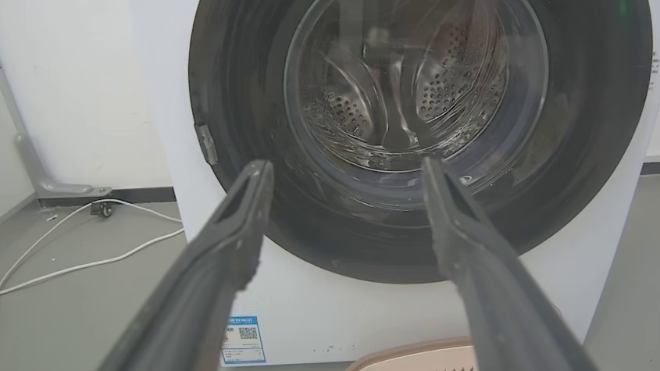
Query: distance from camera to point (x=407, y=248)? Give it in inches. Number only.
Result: 19.9
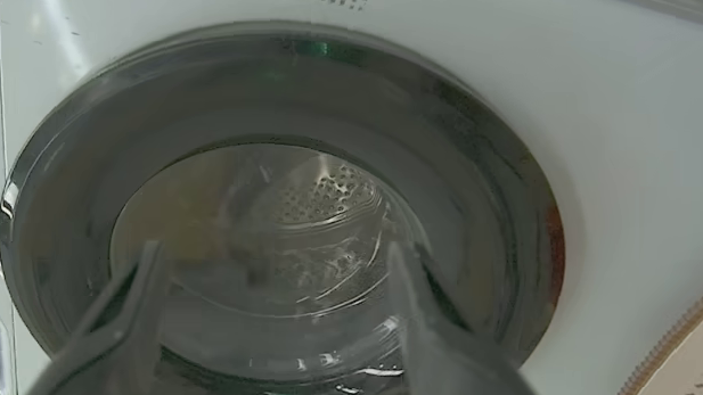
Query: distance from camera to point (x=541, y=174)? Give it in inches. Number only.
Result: 17.2
